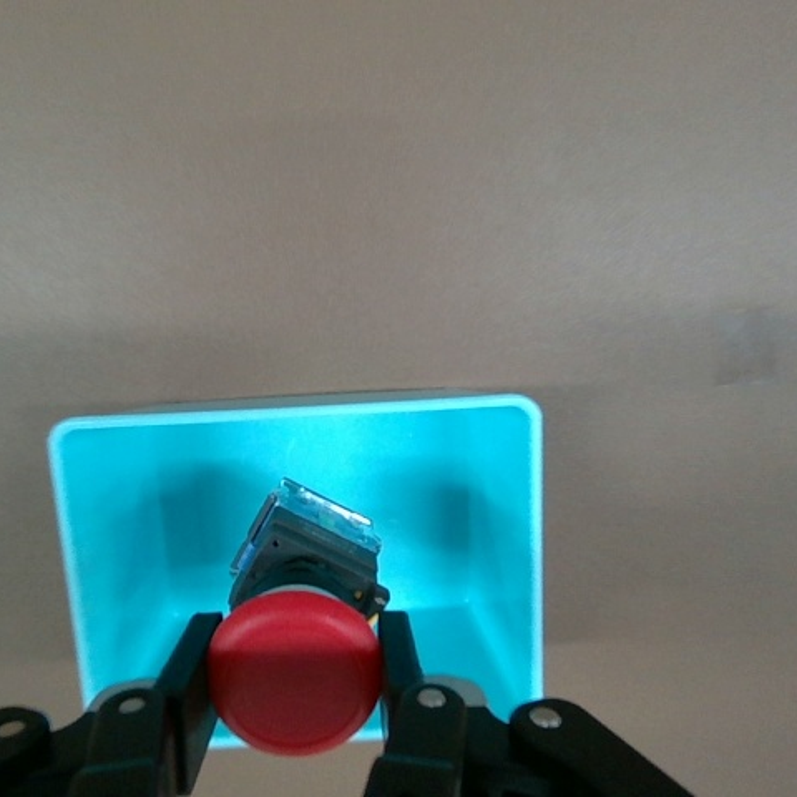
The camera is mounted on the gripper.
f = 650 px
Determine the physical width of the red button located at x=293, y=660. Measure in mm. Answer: Roughly 35mm.
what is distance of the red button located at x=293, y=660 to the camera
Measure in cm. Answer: The camera is 13.0cm from the red button located at x=293, y=660.
